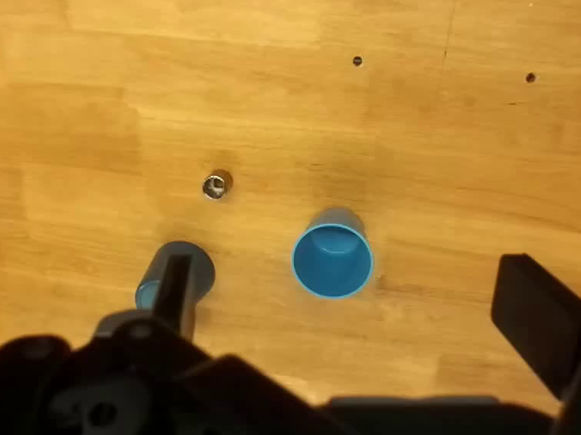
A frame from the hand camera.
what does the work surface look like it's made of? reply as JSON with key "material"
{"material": "wood"}
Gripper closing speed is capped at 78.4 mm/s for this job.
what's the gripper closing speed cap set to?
78.4 mm/s
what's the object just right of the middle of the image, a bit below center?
a blue cup
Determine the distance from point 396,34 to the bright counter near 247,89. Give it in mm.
The straight-line distance between point 396,34 and the bright counter near 247,89 is 154 millimeters.
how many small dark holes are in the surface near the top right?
There are two small dark holes.
